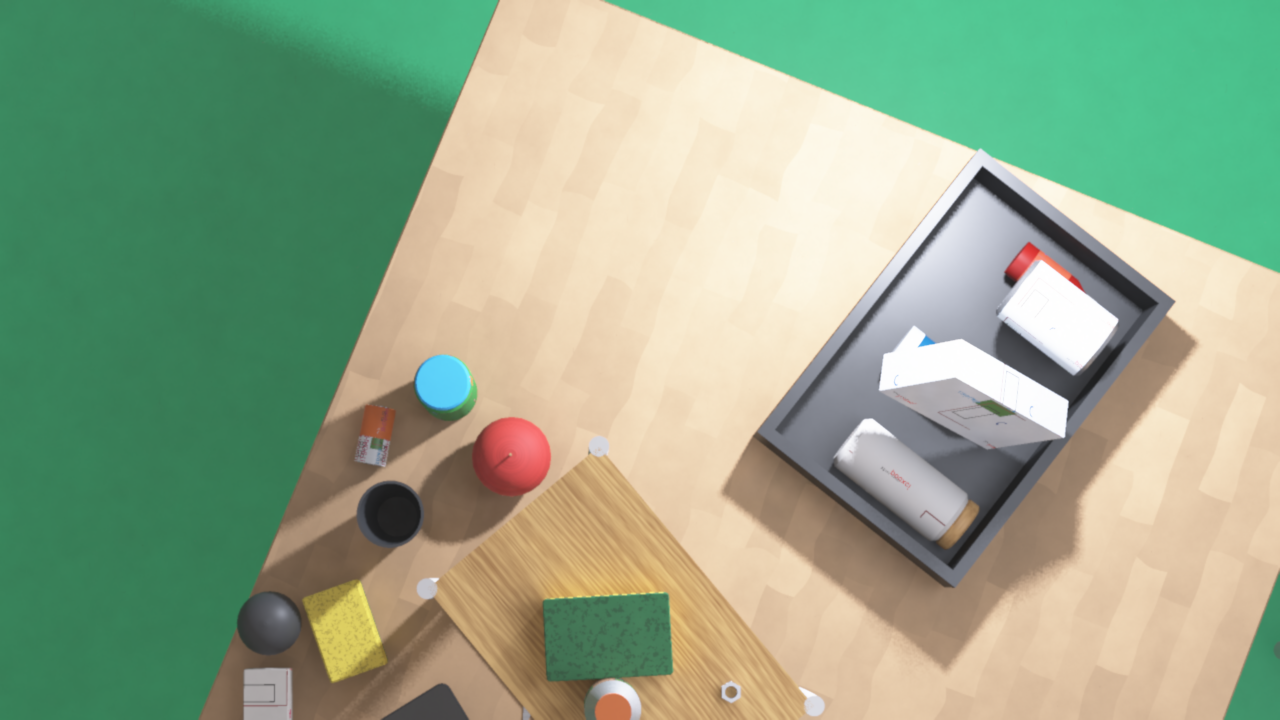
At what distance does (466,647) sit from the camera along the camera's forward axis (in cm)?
261.4

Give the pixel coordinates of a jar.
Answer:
[906, 484]

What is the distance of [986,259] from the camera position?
266.2 cm

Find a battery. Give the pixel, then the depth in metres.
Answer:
(375, 435), 2.598 metres

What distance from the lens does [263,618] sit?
2.54 meters

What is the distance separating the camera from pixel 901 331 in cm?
265.2

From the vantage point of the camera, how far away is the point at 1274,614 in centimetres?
351.4

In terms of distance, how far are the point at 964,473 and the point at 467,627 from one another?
706mm

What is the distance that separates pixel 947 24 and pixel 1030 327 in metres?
1.11

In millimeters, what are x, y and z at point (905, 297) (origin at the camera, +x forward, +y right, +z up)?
(2656, 285, 67)

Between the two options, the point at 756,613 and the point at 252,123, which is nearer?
the point at 756,613

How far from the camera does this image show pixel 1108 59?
3578mm

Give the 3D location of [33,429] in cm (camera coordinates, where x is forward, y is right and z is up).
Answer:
(349.1, -85.5, -9.8)

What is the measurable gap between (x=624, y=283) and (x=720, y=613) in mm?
586

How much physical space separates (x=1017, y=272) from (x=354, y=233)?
1.21 m

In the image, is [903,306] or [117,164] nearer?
[903,306]

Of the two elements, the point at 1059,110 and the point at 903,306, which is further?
the point at 1059,110

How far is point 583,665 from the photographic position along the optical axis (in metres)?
2.11

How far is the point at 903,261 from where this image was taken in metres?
2.59
